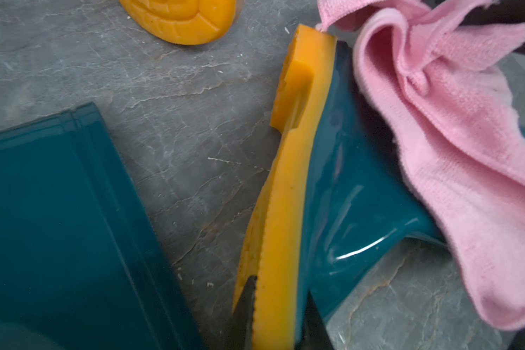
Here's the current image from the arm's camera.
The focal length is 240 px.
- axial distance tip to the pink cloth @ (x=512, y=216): 0.050 m
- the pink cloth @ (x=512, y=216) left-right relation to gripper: right
